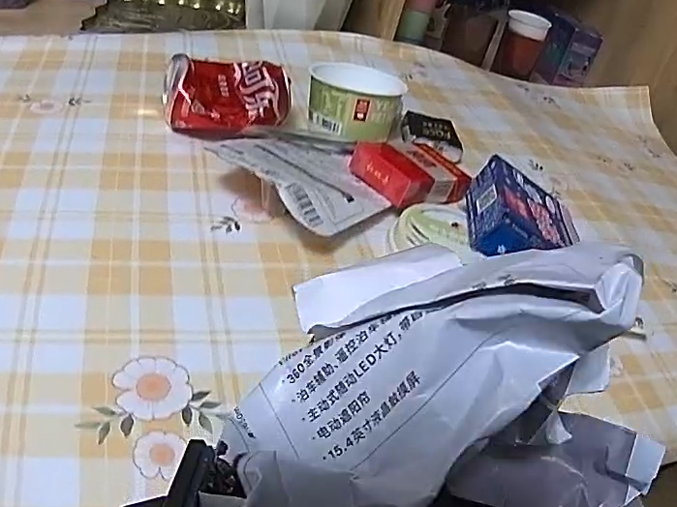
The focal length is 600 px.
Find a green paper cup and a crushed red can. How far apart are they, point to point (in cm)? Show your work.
Green paper cup: pixel (354, 104), depth ≈ 46.1 cm
Crushed red can: pixel (209, 95), depth ≈ 45.8 cm
Offset in the image plane ≈ 11.7 cm
Depth offset = 46.1 − 45.8 = 0.3 cm
Straight-line distance = √(offset in the image plane² + depth offset²) = √(11.7² + 0.3²) = 11.7 cm
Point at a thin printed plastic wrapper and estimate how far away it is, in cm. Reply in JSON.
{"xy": [354, 432], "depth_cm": 10.4}
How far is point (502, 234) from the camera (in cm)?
37.8
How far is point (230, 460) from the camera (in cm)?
11.2
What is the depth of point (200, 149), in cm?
45.3
